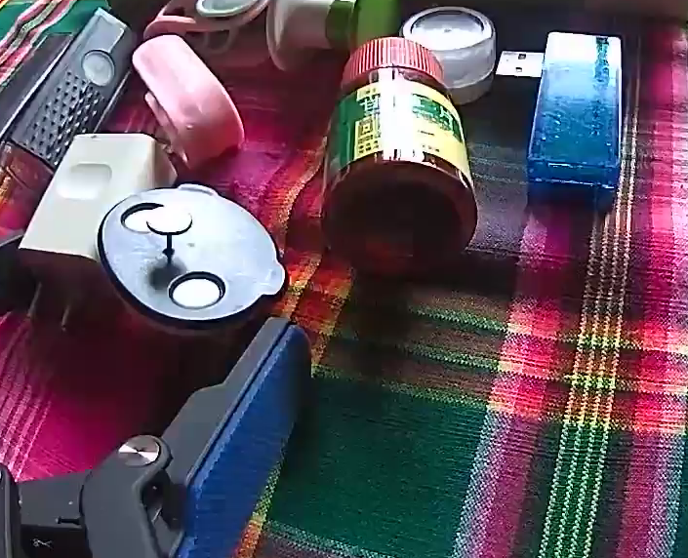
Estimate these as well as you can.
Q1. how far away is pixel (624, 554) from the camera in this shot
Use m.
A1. That's 0.094 m.

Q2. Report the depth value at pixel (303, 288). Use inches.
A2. 5.5 in from the camera.

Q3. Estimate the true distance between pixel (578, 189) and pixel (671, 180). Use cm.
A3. About 2.8 cm, straight-line.

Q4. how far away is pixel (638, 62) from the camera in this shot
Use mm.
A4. I'd say 158 mm.

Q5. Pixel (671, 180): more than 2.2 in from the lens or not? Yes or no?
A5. yes

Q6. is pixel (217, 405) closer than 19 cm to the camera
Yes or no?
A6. yes

